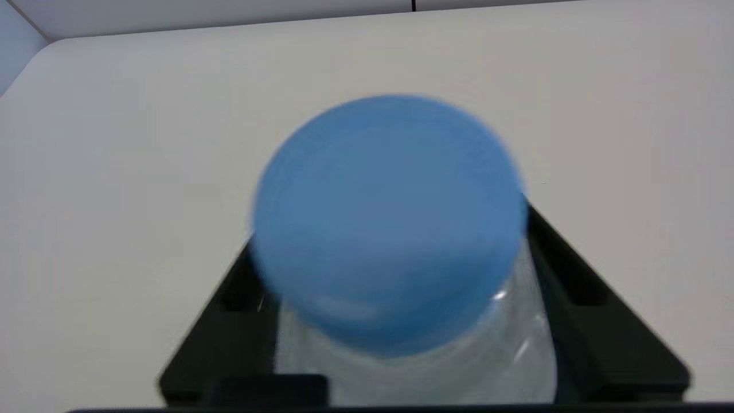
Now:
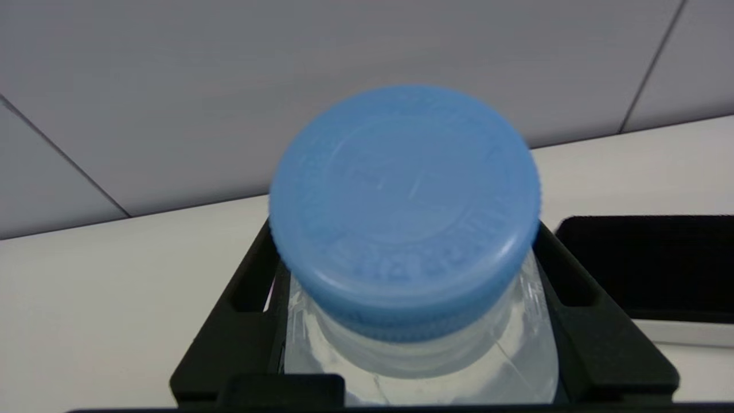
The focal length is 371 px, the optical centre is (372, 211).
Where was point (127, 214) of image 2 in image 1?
[408, 12]
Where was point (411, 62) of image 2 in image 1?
out of view
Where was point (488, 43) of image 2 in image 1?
out of view
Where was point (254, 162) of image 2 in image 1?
out of view
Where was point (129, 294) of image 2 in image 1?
[439, 68]
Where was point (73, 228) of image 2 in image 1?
[357, 20]
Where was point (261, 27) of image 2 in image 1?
out of view
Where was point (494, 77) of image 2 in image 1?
out of view
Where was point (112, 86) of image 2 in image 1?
out of view
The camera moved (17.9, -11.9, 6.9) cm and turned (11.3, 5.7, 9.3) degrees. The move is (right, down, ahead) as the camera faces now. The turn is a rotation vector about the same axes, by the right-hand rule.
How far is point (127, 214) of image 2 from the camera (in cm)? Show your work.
Match in image 1: (408, 12)
Lens distortion: small
Corrected for the turn = (408, 12) rotated by (-11.3, -5.7, -9.3) degrees = (345, 98)
Parallax in x = 345 - 127 = 218 px
Pixels from centre = 345 - 372 = -27 px
Depth = (focal length · move right - pixels from centre · move ahead) / parallax = (371 · 17.9 - (-27) · 6.9) / 218 = (6640.9 - (-186.3)) / 218 = 6827.2 / 218 = 31.3 cm
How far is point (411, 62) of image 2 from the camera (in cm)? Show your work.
Match in image 1: out of view, so can't triangulate
Estimated depth ≈ 22.8 cm
